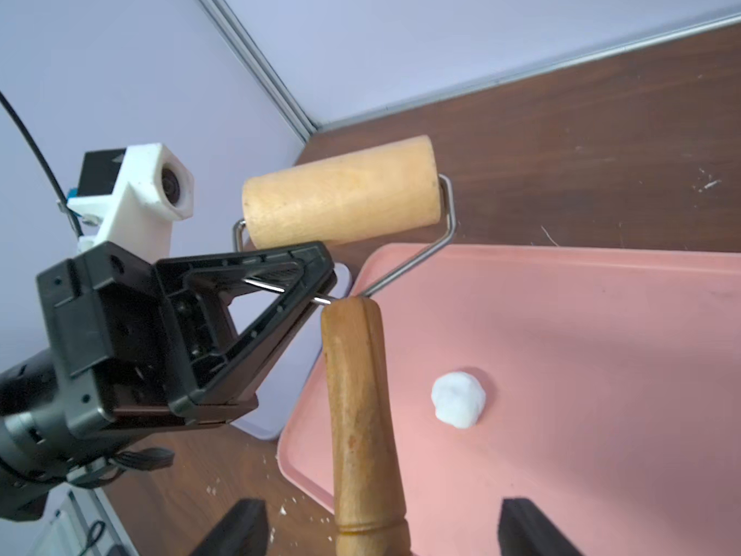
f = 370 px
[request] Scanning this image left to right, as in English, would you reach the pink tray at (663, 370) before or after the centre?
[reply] after
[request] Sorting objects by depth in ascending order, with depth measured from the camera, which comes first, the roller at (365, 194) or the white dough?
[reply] the roller
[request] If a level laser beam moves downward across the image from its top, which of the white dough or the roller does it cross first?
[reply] the roller
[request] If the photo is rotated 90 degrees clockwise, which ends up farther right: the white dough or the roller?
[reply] the roller
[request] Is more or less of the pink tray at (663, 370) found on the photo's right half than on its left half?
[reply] more
